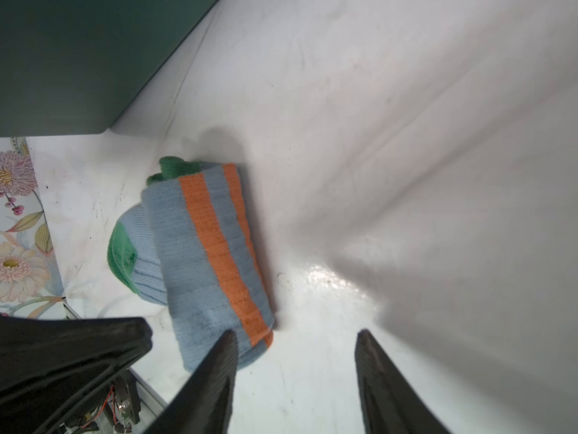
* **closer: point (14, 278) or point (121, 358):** point (121, 358)
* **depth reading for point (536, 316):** 7.2cm
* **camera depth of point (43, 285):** 58.7cm
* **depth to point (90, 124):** 20.4cm
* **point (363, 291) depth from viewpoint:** 10.6cm
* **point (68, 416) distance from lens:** 10.7cm
